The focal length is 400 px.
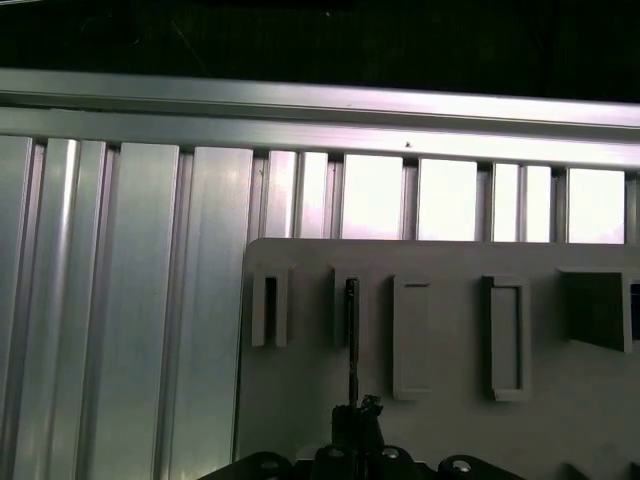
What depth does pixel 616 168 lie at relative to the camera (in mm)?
208

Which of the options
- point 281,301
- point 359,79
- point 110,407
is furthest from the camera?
point 359,79

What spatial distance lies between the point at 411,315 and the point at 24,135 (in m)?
0.216

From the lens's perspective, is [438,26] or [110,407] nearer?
[110,407]

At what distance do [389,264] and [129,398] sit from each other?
14.7 centimetres

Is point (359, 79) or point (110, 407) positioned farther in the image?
point (359, 79)

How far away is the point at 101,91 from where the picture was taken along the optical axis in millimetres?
201

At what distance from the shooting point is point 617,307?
0.162 meters

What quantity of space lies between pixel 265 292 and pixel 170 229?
2.54 inches

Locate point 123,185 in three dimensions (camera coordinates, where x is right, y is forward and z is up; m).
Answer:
(-0.101, 0.202, 0.030)

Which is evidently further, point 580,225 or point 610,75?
point 610,75

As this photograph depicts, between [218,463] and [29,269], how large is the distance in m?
0.137

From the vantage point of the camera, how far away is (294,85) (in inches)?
8.06

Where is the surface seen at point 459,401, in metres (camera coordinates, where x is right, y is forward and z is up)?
(0.069, 0.195, -0.078)

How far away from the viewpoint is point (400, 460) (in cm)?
11.0

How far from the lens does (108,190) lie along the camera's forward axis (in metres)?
0.203

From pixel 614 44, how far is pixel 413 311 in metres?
1.201

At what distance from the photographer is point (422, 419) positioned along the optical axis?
194 millimetres

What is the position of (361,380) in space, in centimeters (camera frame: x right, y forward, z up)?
(2.0, 19.4, -6.7)

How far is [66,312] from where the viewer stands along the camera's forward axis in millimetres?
198

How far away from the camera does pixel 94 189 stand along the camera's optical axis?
0.663 feet

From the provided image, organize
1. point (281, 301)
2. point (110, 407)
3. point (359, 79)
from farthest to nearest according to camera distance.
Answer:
1. point (359, 79)
2. point (110, 407)
3. point (281, 301)

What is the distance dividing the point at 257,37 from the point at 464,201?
95.3cm
